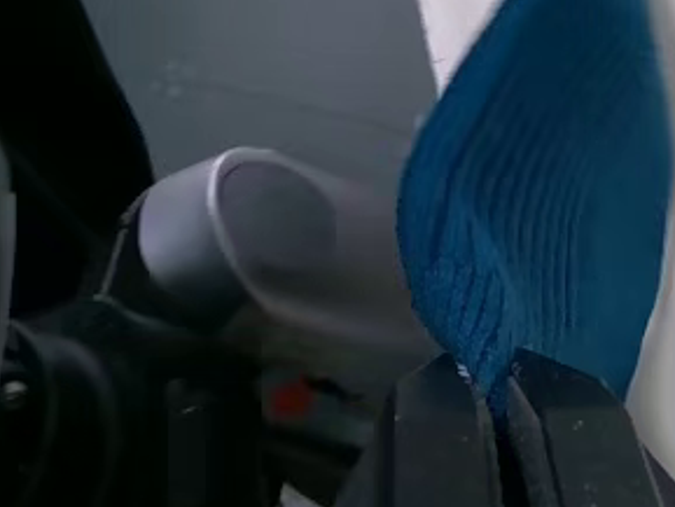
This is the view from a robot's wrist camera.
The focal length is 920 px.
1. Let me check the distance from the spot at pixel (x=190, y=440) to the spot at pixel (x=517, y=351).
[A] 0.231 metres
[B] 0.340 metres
A
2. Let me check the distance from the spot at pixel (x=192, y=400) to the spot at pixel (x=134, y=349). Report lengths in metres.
0.027 metres
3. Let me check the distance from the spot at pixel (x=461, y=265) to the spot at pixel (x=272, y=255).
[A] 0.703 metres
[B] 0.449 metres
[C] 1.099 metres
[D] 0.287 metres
D
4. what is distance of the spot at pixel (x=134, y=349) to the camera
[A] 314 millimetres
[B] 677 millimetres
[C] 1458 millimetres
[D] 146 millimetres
A
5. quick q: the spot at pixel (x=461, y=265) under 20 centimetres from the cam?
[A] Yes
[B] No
A
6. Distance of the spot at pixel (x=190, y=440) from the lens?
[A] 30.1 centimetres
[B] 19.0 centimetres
A
